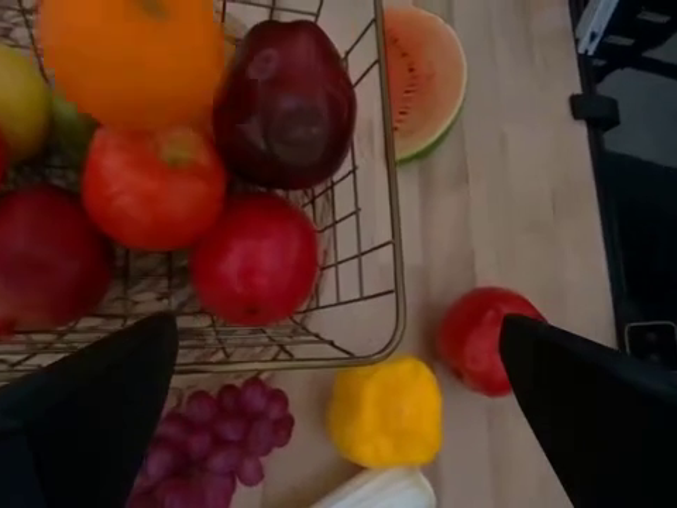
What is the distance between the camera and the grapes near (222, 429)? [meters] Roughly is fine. Approximately 0.26 m
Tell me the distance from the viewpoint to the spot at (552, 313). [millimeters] Approximately 429 mm
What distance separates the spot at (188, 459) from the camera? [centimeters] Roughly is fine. Approximately 25 cm
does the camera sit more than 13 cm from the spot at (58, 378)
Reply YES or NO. NO
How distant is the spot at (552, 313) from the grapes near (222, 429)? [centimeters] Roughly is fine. Approximately 32 cm
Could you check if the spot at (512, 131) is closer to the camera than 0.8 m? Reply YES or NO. YES
